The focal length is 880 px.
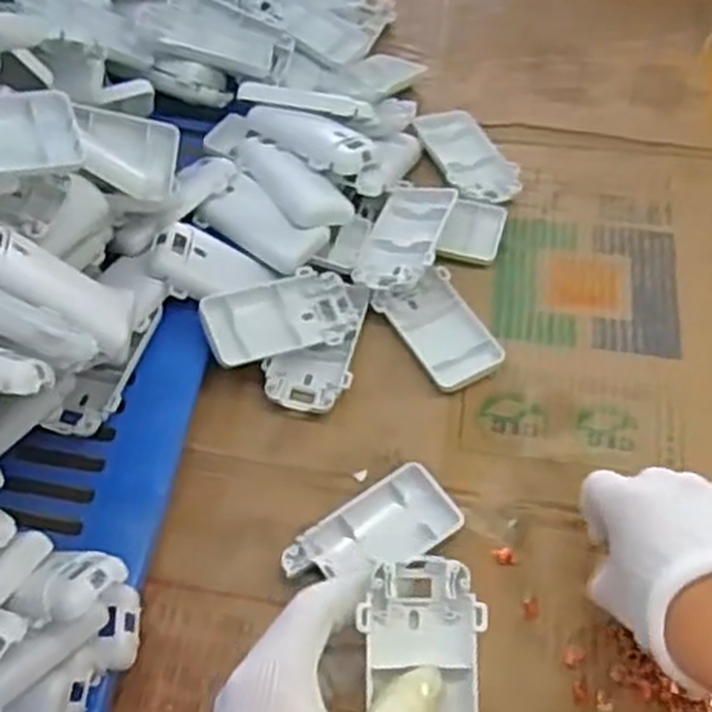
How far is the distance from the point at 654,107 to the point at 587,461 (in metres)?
0.30

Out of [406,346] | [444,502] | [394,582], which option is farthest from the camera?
[406,346]

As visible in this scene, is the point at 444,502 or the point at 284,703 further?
the point at 444,502

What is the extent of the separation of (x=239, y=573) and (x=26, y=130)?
0.828 feet

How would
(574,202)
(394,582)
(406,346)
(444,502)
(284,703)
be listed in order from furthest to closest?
(574,202) > (406,346) > (444,502) > (394,582) > (284,703)

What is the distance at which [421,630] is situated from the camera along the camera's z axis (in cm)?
37.0

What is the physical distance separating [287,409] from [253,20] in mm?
293

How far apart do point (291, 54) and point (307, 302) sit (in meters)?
0.20

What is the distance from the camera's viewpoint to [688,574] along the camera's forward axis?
38.4 cm

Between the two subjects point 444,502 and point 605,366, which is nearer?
point 444,502

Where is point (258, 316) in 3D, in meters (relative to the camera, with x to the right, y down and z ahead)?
(-0.059, -0.024, 0.526)

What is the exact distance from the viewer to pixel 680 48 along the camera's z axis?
27.62 inches

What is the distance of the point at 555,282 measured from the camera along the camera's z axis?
0.58 metres

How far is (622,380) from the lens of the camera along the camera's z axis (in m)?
0.54

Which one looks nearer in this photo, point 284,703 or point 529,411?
point 284,703

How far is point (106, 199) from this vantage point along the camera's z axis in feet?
1.58

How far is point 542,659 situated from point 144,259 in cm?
31.1

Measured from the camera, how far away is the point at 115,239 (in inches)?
20.68

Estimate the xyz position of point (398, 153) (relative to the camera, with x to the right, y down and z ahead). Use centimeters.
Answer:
(2.8, -13.6, 60.3)

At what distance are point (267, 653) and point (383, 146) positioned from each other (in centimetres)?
35.7

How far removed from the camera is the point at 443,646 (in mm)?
366

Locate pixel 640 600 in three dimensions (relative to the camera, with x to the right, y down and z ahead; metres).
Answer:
(0.123, 0.107, 0.393)

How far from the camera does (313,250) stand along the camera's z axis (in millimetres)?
546
